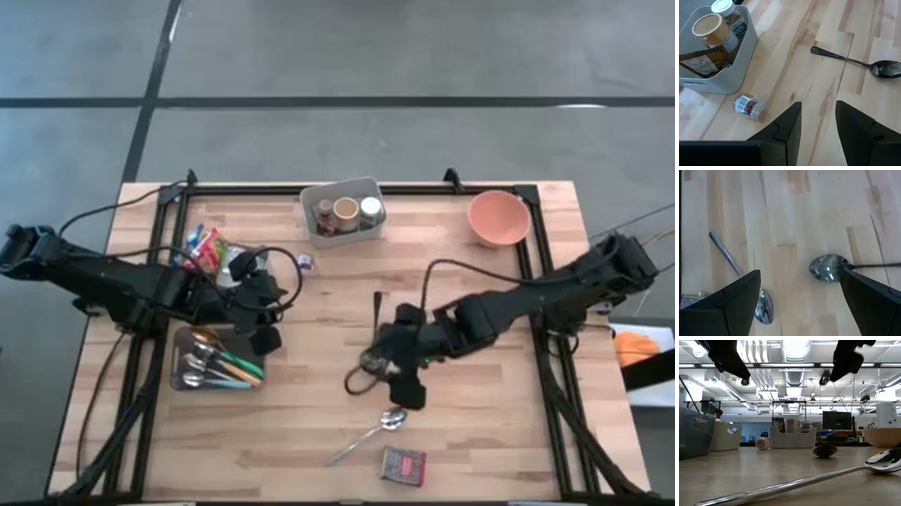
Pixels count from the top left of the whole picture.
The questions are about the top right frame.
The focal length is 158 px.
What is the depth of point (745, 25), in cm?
35.7
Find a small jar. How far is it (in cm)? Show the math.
Location: (749, 106)
Edge pixels: (736, 98), (765, 114)
Apparent size = sqrt((765 - 736)^2 + (114 - 98)^2) = 33 px
Physical size: about 6.2 cm
Distance = focal length * physical size / apparent size = 158 * 6.2 / 33 = 29.7 cm
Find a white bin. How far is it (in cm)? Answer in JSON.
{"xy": [740, 64], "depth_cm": 33.4}
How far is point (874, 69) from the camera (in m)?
0.316
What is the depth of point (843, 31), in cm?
38.8
